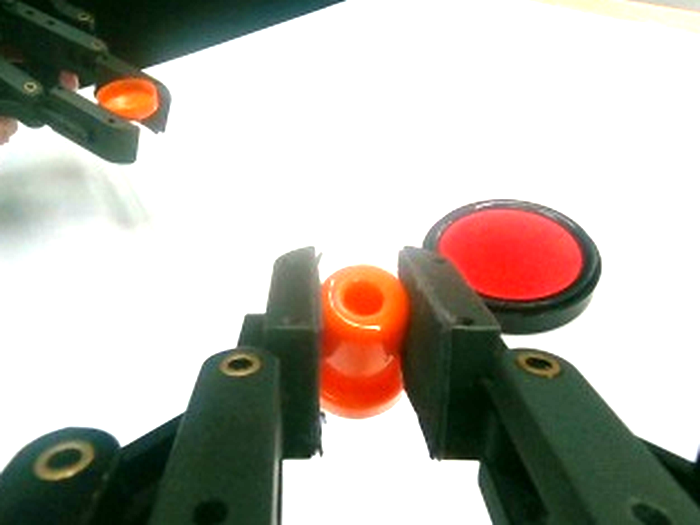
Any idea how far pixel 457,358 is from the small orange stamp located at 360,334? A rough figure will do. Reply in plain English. Around 2cm.
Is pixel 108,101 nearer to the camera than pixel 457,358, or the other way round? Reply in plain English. Pixel 457,358 is nearer the lens.
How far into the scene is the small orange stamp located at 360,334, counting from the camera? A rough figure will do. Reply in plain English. Estimated at 8cm.
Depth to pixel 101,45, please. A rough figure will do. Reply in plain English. Estimated at 23cm.
